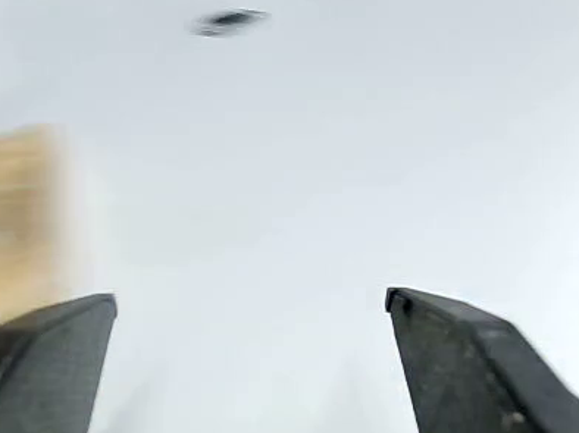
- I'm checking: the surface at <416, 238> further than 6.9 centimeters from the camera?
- Yes
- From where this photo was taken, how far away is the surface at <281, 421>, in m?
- Looks like 0.117 meters.
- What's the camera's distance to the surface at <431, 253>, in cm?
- That's 16.6 centimeters.
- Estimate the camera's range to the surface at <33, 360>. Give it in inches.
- I'd say 2.5 inches.
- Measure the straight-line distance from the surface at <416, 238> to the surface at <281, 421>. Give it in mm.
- Approximately 88 millimeters.
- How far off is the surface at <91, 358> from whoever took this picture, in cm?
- About 8.6 centimeters.
